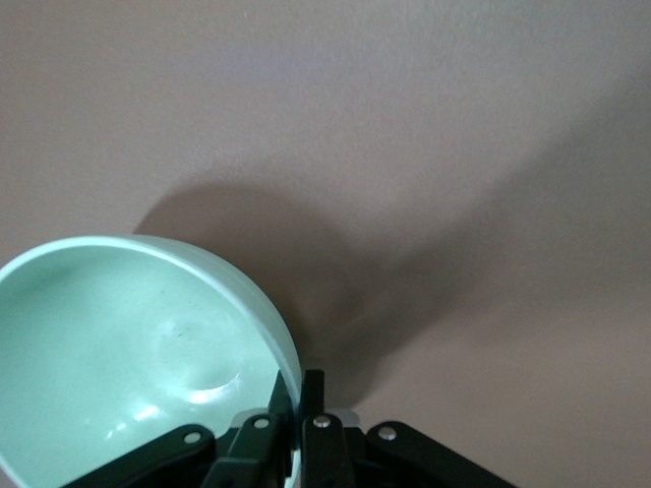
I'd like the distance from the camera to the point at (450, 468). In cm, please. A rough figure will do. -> 9 cm.
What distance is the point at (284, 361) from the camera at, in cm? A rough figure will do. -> 13 cm.
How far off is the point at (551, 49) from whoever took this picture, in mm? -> 139 mm.
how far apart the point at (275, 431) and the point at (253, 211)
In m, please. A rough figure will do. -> 0.09 m.
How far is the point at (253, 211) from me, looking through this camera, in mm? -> 174 mm.
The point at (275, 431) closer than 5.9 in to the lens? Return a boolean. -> True
